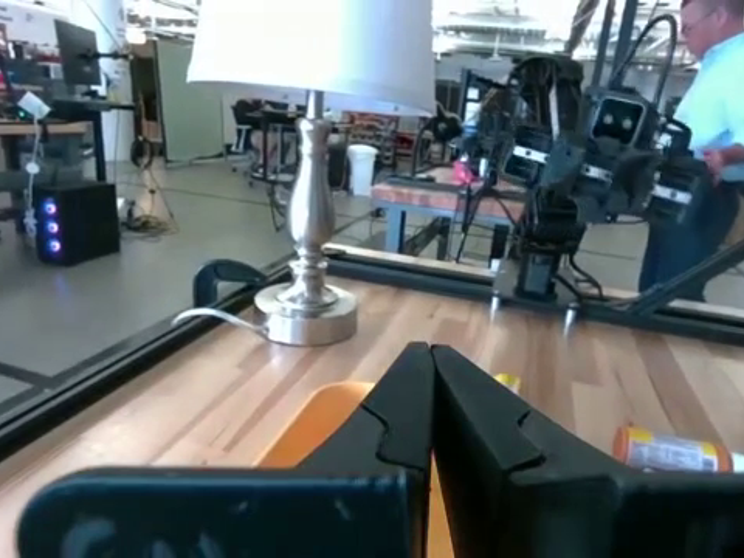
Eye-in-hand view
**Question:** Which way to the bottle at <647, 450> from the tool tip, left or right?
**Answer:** right

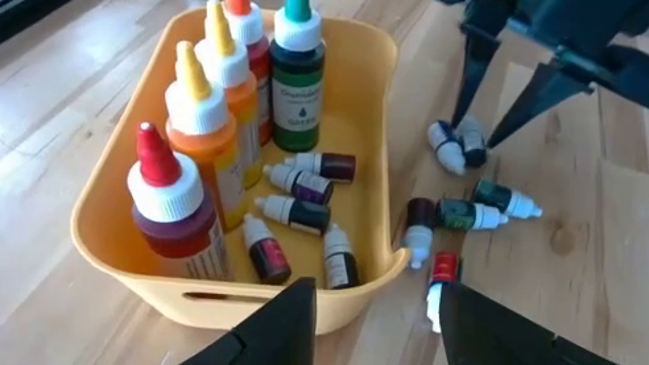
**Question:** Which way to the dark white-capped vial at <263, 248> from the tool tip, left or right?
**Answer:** left

